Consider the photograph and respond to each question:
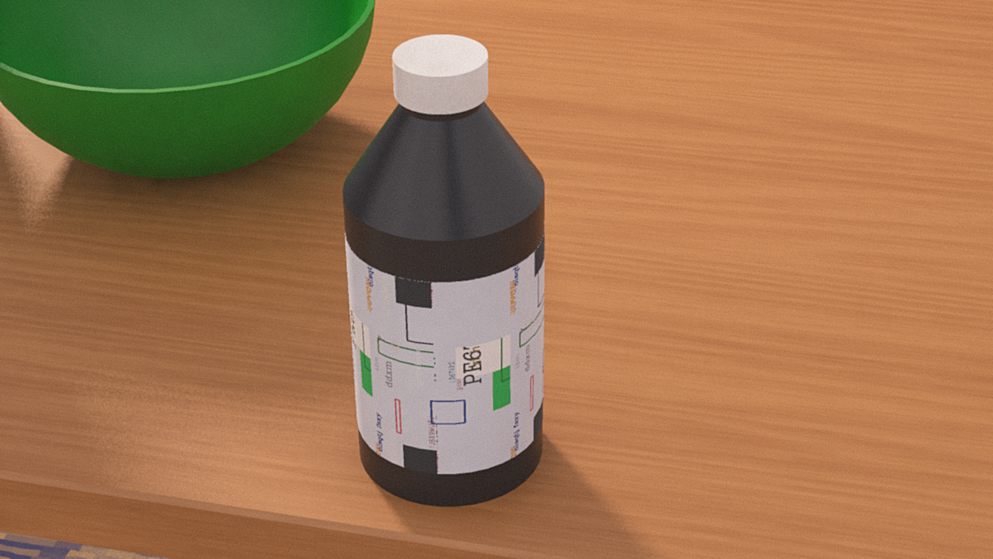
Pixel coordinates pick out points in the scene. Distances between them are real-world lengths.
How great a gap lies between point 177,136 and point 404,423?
0.210 metres

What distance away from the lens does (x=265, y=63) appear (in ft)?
2.811

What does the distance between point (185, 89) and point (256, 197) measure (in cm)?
7.9

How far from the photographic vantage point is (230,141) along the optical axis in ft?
2.420

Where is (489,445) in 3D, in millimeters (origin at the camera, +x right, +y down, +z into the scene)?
(-3, 57, 585)

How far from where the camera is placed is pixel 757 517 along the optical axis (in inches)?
23.23

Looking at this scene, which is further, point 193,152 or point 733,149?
point 733,149

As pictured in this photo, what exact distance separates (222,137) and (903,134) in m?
0.324

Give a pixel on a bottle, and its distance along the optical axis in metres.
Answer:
(446, 286), 0.545 metres

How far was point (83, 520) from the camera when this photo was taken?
61.5 cm

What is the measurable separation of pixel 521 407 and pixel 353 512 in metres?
0.069

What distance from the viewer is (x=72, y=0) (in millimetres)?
846

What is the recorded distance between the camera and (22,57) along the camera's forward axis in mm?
814

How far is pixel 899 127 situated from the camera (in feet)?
2.703

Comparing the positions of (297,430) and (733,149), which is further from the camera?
(733,149)

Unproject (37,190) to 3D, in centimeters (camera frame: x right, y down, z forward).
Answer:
(-20.9, -4.1, 78.0)

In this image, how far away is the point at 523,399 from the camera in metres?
0.586

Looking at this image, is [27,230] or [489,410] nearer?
[489,410]
